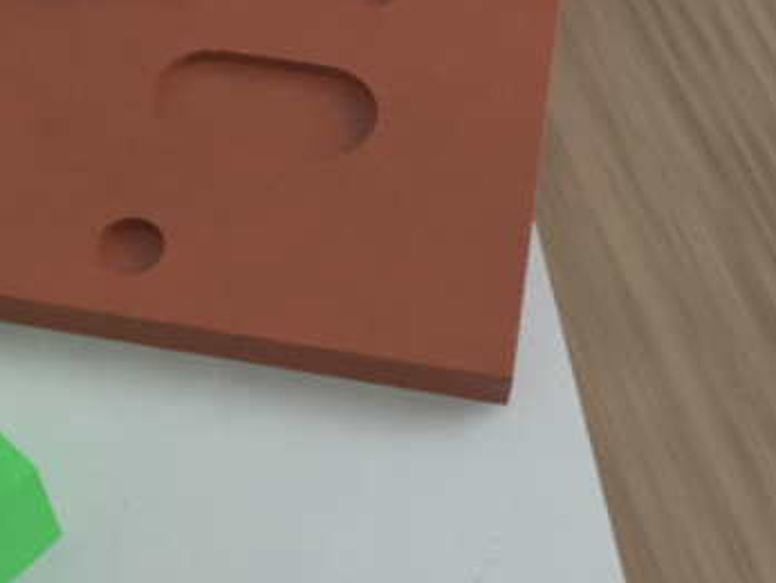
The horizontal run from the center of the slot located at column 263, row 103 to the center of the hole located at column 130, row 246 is 1.8 inches.
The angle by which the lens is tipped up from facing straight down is 32°.
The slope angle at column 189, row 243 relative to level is 0°.
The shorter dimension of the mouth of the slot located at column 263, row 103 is 1.0 inches.
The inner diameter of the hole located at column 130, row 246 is 0.6 inches.
